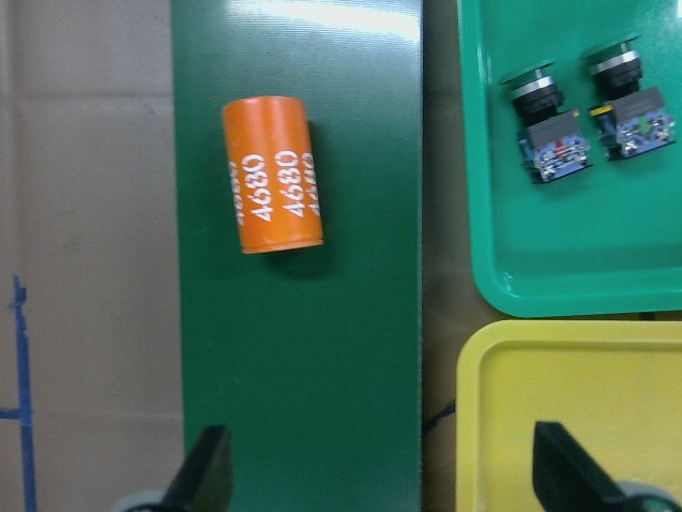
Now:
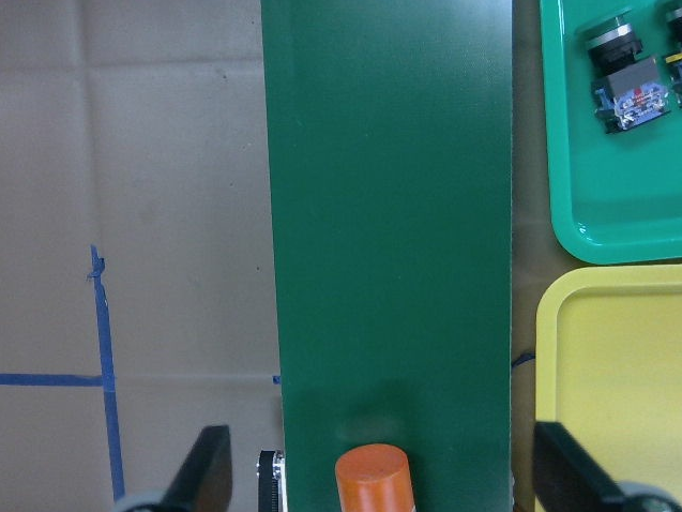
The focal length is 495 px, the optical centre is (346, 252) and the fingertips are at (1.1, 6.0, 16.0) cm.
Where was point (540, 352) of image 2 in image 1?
[459, 406]
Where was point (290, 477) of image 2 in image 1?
out of view
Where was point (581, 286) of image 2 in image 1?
[504, 339]
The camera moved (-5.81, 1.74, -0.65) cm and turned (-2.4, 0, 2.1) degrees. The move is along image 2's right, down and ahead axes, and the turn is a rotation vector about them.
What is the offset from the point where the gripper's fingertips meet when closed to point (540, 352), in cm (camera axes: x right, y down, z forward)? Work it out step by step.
Same point in image 1: (459, 406)
Lens distortion: small
Corrected for the turn = (459, 406) rotated by (2.4, 0, -2.1) degrees = (463, 379)
Shift in x = 463 − 540 = -77 px
Pixels from centre = 463 − 346 = 117 px
Depth = (focal length × move right − pixels from centre × move ahead) / shift = (495 × (-5.81) − 117 × (-0.65)) / (-77) = (-2875.95 − (-76.05)) / (-77) = -2799.9 / (-77) = 36.4 cm
Right of the camera = (x − centre x) × depth / focal length = (540 − 346) × 36.4 / 495 = 14.3 cm
Down from the camera = (y − centre y) × depth / focal length = (352 − 252) × 36.4 / 495 = 7.4 cm
From the fingertips = (right, down, depth) − fingertips = (14.3, 7.4, 36.4) − (1.1, 6.0, 16.0) = (13.2, 1.4, 20.4) cm
Would closing now pinch that exact spot? no
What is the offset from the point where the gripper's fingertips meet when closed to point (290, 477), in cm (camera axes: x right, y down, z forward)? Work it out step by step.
Same point in image 1: out of view, so can't triangulate
Estimated depth ≈ 33.3 cm
Right of the camera = (x − centre x) × depth / focal length = (290 − 346) × 33.3 / 495 = -3.8 cm
Down from the camera = (y − centre y) × depth / focal length = (477 − 252) × 33.3 / 495 = 15.1 cm
From the fingertips = (right, down, depth) − fingertips = (-3.8, 15.1, 33.3) − (1.1, 6.0, 16.0) = (-4.9, 9.1, 17.3) cm
Would closing now pinch that exact spot? no
